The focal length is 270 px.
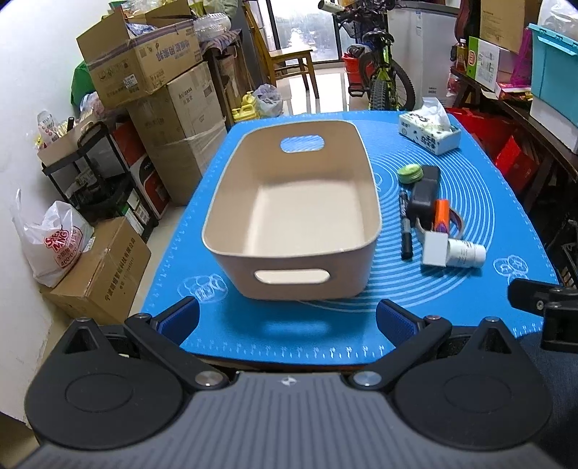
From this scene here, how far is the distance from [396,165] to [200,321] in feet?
1.544

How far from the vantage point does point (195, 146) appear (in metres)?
1.073

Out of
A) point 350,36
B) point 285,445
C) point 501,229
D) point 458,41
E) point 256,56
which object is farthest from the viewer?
point 256,56

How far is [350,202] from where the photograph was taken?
18.17 inches

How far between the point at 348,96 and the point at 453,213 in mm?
2077

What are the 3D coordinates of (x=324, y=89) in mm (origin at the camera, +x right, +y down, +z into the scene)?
(313, -1372, 2243)

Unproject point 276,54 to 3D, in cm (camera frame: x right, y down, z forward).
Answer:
(-11.5, -143.8, 178.2)

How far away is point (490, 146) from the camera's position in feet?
3.082

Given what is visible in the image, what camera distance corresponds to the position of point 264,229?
45.1 centimetres

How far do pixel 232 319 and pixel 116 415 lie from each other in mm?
323

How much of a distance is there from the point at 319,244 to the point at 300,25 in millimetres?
3223

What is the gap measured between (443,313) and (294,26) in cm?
335.8

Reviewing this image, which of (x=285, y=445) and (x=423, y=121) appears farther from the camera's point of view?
(x=423, y=121)

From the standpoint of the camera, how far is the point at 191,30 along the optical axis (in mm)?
902

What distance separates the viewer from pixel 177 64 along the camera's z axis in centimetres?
87.0

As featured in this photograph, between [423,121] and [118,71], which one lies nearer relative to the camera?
[423,121]

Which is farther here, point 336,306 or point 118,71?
point 118,71

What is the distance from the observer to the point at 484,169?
47.5cm

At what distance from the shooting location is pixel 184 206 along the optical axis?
132.1 cm

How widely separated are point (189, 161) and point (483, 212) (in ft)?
3.633

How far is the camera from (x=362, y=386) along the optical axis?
2.19 inches

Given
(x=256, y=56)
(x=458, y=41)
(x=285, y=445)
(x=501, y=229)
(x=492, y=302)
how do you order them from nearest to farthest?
(x=285, y=445) → (x=492, y=302) → (x=501, y=229) → (x=458, y=41) → (x=256, y=56)

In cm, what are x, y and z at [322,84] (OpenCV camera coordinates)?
(31.3, -149.7, 235.4)
